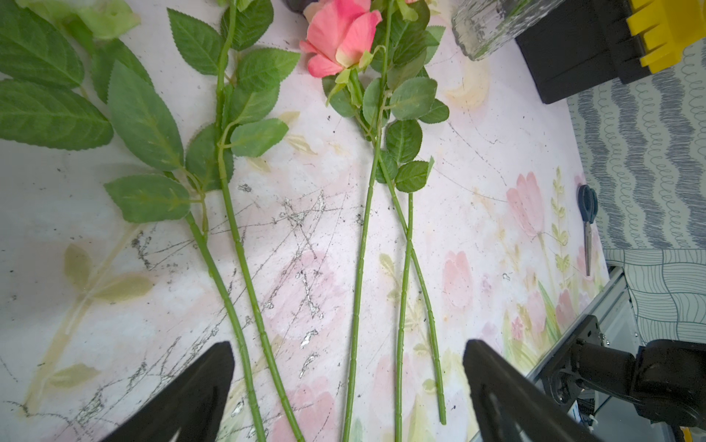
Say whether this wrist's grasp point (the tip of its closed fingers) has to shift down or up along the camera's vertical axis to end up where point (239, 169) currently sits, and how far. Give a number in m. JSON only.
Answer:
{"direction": "up", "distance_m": 0.085}

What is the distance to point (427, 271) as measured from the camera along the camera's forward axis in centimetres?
28.7

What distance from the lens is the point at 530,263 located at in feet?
1.282

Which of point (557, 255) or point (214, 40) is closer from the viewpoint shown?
point (214, 40)

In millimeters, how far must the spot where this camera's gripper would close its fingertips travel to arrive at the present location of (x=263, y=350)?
127

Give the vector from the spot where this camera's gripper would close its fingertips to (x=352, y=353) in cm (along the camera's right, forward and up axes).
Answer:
(0.3, 13.0, -6.6)

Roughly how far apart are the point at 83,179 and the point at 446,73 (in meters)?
0.392

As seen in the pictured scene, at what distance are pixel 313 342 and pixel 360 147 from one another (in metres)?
0.181

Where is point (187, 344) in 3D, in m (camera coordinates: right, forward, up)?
(-0.112, 0.173, -0.084)

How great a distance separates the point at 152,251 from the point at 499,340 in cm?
40.1

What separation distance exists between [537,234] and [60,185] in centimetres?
55.8

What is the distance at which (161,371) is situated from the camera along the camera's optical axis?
0.540ft

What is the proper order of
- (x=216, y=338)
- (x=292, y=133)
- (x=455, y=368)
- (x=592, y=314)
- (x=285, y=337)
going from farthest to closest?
(x=592, y=314) → (x=455, y=368) → (x=292, y=133) → (x=285, y=337) → (x=216, y=338)

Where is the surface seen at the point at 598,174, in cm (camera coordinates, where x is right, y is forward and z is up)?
(57.7, 57.2, 8.9)

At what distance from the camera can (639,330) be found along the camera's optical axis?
56.8 centimetres

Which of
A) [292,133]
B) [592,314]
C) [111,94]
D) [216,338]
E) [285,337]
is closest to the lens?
[111,94]

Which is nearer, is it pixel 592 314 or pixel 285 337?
pixel 285 337

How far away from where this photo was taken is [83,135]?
0.134 m

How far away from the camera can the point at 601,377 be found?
1.151ft

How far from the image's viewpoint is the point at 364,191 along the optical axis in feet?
0.845

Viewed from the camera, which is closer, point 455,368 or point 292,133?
point 292,133

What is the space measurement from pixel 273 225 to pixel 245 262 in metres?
0.037

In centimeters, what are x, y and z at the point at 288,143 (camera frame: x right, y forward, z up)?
(-5.4, 22.4, 6.1)

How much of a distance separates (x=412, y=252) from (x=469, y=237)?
109mm

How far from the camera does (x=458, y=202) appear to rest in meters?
0.326

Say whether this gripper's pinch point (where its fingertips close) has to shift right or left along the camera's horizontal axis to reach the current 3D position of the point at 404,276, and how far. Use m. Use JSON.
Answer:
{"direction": "right", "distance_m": 0.058}

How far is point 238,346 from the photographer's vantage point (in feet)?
0.616
